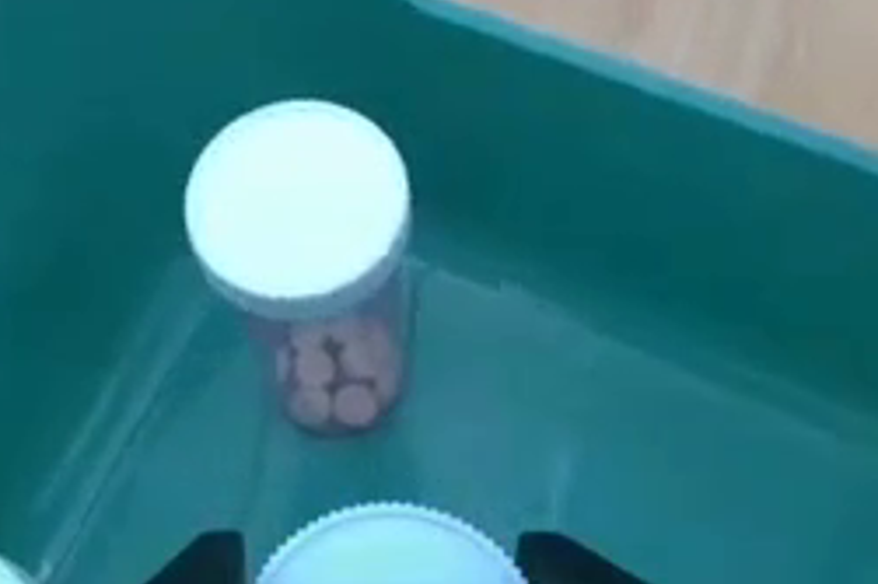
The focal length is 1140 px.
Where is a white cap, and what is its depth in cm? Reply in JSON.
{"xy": [295, 194], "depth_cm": 13.1}
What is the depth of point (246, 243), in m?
0.130
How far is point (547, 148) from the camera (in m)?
0.163
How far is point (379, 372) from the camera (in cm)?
17.4
